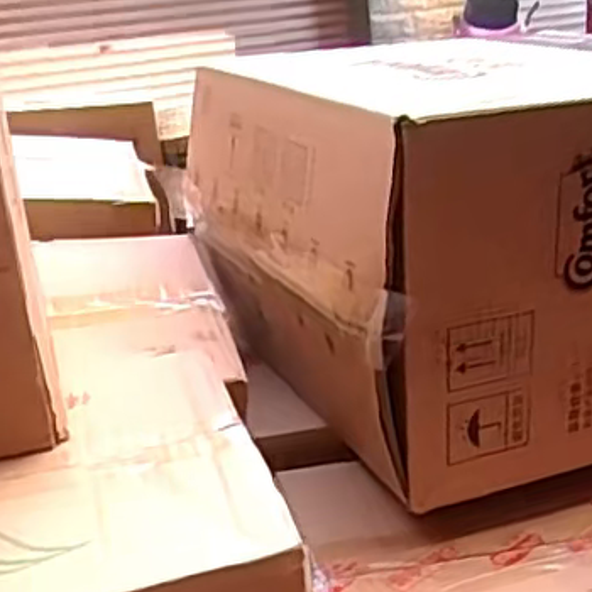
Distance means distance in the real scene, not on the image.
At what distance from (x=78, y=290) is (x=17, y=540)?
1.118ft

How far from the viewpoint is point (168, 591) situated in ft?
1.155

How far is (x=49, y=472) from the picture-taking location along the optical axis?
43.9 centimetres

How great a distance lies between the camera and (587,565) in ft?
1.700

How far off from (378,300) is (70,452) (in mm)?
166

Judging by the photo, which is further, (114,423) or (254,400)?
(254,400)

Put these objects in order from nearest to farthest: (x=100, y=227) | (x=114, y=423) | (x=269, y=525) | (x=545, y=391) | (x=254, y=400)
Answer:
(x=269, y=525), (x=114, y=423), (x=545, y=391), (x=254, y=400), (x=100, y=227)

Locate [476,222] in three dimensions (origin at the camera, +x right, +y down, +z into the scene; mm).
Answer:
(92, -37, 485)

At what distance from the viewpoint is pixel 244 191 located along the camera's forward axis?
66.9 centimetres

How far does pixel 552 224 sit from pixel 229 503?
0.766ft

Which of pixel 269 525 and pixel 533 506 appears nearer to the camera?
pixel 269 525

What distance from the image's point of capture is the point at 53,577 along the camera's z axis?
0.355 m

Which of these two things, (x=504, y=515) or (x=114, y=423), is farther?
(x=504, y=515)

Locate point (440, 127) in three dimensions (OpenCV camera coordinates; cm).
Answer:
(6.9, -8.0, 46.1)

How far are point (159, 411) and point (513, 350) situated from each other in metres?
0.193

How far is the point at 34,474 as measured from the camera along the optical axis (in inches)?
17.23

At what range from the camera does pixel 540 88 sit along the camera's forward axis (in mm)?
576

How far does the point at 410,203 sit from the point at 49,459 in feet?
0.688

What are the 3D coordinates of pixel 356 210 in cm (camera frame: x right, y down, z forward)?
(3.1, -4.3, 49.3)

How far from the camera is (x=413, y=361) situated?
0.500 metres

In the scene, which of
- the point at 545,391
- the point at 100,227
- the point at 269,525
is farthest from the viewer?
the point at 100,227

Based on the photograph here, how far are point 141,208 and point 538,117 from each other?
0.407 m

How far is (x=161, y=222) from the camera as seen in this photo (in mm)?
807
